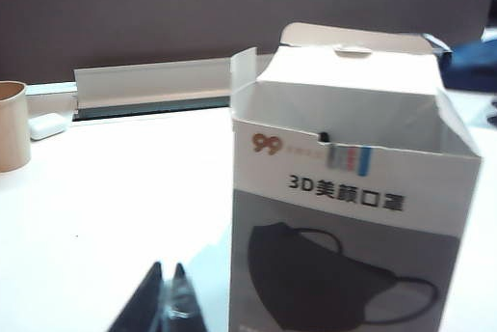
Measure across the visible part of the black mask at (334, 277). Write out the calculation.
Real size ~ 8.6 cm
Edges: (251, 277), (409, 277)
Size in the image = 409 - 251 = 158 px
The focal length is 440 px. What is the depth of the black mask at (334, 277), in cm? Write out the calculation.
Distance = focal length * real size / size in the image = 440 * 8.6 / 158 = 23.9 cm
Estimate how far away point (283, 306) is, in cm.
25.5
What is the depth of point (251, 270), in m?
0.256
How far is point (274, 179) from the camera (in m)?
0.231
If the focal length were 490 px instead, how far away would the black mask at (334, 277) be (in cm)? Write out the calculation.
Distance = focal length * real size / size in the image = 490 * 8.6 / 158 = 26.7 cm
